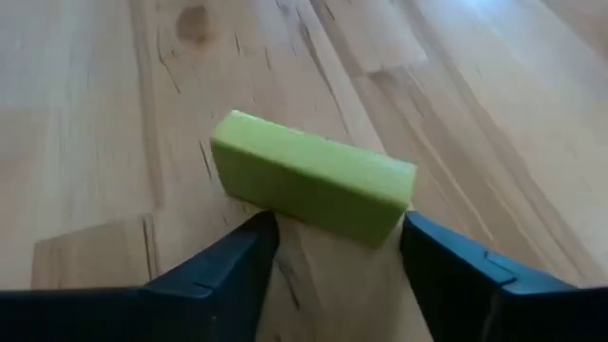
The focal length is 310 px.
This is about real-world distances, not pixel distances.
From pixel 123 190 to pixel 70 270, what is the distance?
2.6cm

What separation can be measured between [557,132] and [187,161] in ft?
0.45

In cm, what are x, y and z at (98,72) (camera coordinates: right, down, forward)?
(-8.2, -3.8, 11.8)

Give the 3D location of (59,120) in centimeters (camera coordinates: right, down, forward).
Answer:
(-8.9, -1.8, 10.8)

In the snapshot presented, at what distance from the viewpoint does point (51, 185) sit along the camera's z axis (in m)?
0.10

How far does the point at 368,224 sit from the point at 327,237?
1.6cm

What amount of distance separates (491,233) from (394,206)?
0.155ft

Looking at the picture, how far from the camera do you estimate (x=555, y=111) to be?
0.12 m

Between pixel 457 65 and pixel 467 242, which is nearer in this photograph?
pixel 467 242

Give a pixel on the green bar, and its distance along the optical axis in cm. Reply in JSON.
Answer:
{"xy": [313, 179], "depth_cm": 7.8}

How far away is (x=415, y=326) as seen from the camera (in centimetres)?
8.7

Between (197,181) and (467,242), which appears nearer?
(467,242)

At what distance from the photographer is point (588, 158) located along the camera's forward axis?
11.3 centimetres

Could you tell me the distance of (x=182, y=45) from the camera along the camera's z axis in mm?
130

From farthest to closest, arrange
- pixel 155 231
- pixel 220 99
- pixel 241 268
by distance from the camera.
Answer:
pixel 220 99
pixel 155 231
pixel 241 268

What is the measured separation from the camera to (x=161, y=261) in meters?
0.09

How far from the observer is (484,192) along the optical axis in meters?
0.10

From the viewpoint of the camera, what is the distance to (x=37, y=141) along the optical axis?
104 millimetres
